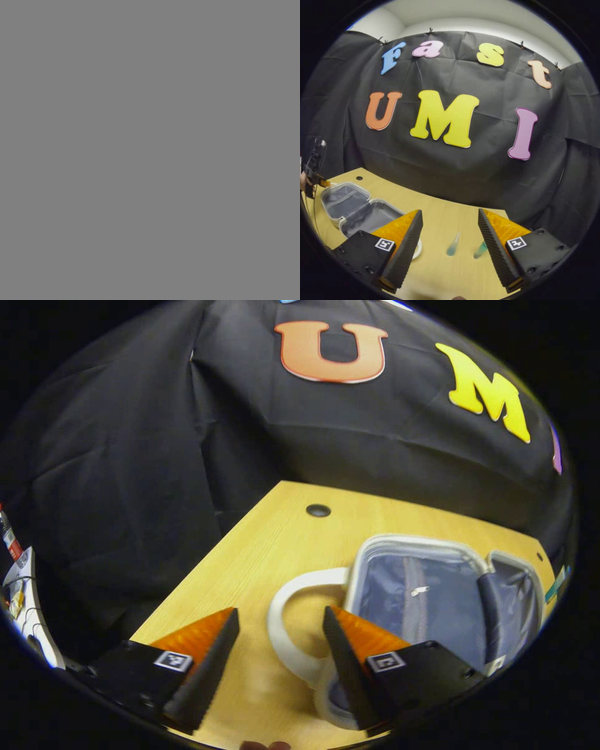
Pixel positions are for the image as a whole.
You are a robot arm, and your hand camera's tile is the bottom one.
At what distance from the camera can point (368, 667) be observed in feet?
0.203

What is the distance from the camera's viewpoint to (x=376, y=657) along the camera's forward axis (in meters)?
0.066

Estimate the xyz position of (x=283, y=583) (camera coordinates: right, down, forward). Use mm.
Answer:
(-20, 82, 231)

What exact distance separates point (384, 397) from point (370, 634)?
494mm

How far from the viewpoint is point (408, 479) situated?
0.436 m

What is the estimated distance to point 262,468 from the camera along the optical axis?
1.702 feet

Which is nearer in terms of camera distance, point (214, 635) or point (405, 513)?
point (214, 635)

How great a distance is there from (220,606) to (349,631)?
0.151 meters

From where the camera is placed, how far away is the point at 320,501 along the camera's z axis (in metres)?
0.429

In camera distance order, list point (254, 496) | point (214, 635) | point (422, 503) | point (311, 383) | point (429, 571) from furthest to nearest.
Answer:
point (254, 496)
point (422, 503)
point (311, 383)
point (429, 571)
point (214, 635)

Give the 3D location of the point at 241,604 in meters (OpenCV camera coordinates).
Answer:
(-0.064, 0.102, 0.199)

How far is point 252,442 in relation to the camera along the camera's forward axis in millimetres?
478

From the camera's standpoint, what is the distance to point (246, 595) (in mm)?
210

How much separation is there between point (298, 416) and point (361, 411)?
15.2 cm

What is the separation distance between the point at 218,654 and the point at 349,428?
494 millimetres

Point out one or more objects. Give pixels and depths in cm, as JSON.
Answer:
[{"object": "small white suitcase", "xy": [425, 593], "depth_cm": 17.6}, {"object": "wooden table", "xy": [271, 550], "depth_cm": 28.3}]

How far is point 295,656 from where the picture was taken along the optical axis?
13.0 cm

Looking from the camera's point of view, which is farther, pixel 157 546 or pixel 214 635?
pixel 157 546
